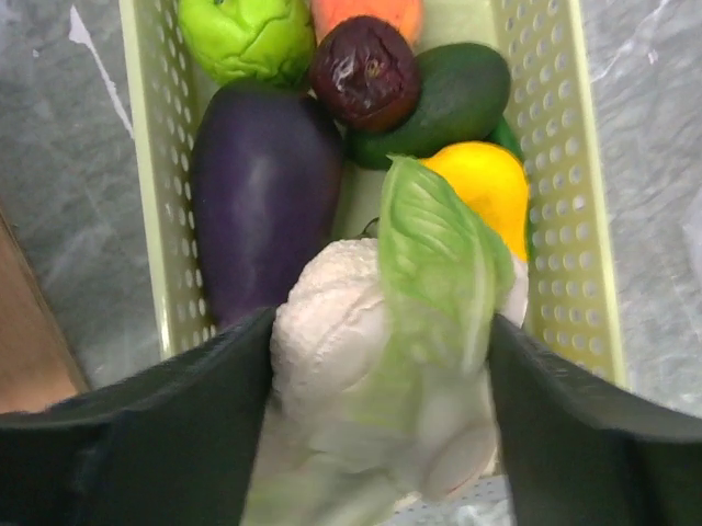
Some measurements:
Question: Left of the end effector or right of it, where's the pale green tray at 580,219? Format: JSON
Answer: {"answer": "right"}

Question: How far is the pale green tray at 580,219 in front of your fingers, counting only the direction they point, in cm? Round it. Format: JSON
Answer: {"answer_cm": 9}

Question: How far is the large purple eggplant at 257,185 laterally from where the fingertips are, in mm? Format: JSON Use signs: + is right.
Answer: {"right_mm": -61}

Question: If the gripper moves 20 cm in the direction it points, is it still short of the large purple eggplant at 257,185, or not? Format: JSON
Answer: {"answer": false}

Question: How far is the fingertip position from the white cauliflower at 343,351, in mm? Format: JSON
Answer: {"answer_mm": 28}

